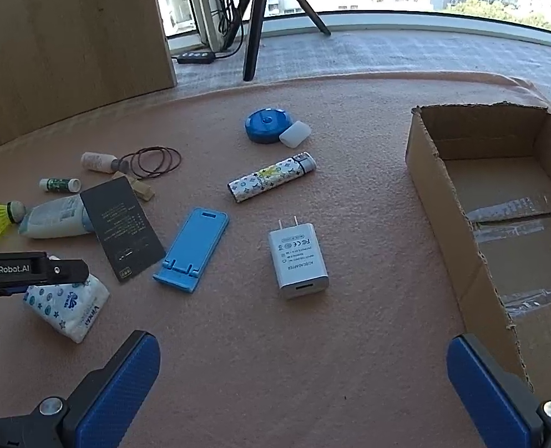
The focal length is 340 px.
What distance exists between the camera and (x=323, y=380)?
0.673 ft

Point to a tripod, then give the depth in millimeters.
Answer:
(262, 11), 404 millimeters

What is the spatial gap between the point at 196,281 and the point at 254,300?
49mm

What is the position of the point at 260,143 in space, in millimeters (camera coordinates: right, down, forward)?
(-16, -84, 353)

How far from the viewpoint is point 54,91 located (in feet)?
1.463

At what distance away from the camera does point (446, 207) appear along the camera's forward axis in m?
0.217

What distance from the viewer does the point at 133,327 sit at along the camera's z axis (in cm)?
24.5

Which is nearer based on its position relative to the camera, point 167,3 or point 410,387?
point 410,387

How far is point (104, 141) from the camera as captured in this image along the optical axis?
409 millimetres

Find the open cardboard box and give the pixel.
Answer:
(539, 233)

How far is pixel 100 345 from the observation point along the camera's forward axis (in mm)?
238

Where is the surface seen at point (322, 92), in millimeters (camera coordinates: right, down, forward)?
(56, -163, 400)

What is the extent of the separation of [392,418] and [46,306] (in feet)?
0.896

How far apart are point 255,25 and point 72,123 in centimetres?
31.9

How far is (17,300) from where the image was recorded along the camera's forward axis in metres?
0.276

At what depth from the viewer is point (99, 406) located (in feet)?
0.222

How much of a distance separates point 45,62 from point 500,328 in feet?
2.092

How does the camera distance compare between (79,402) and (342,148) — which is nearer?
(79,402)

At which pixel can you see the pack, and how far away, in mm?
(70, 303), 231 mm

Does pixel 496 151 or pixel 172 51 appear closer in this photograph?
pixel 496 151
